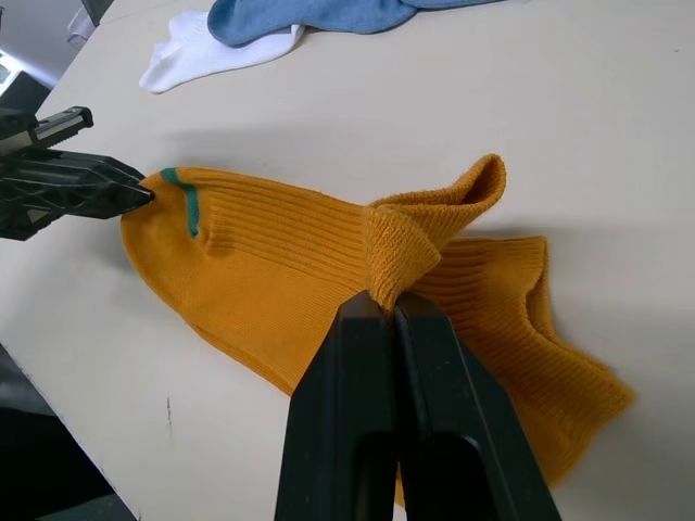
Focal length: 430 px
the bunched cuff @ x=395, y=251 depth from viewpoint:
89 mm.
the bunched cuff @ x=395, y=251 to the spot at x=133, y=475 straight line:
181 mm.
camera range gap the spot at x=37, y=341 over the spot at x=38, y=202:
81 mm.
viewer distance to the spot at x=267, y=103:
276 mm.
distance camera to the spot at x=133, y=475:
193 mm.
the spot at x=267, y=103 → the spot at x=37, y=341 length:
233 mm.
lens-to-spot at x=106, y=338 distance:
254 mm.
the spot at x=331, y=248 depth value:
165 mm.
